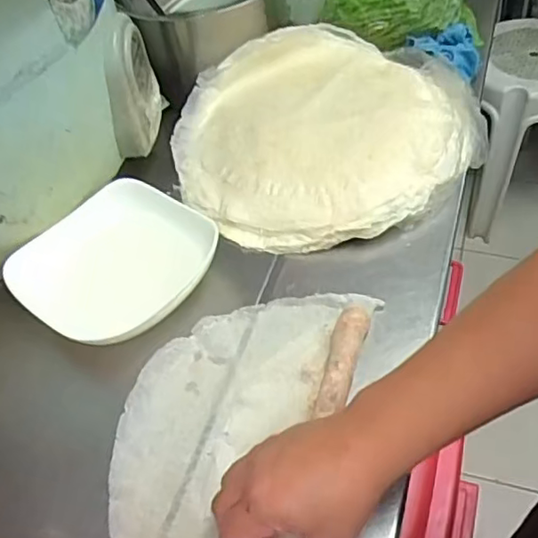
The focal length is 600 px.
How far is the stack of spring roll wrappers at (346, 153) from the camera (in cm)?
59.7
